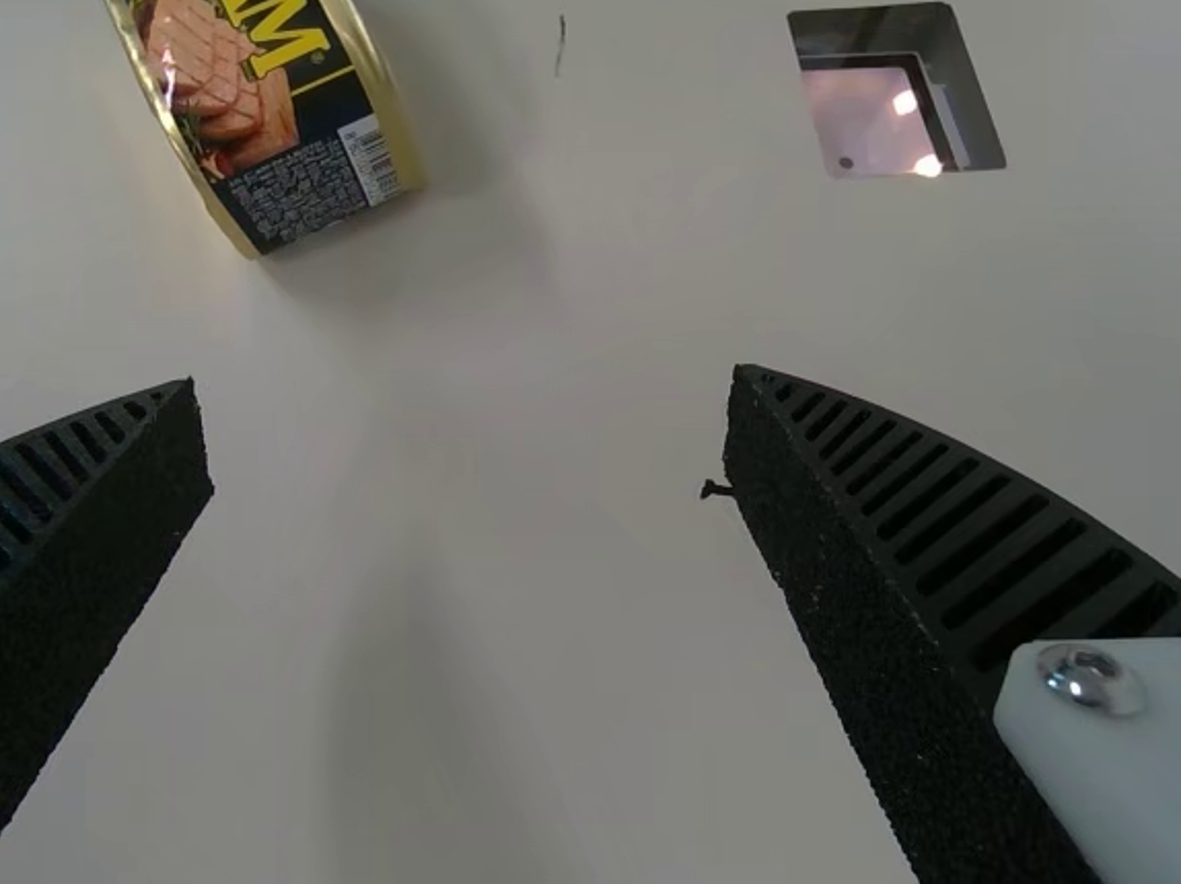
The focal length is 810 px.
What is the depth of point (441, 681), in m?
0.180
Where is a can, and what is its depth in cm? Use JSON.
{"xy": [260, 66], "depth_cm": 17.7}
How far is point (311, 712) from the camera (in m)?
0.179
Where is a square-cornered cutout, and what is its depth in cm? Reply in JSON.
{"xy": [896, 99], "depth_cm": 23.1}
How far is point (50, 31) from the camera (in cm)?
24.7
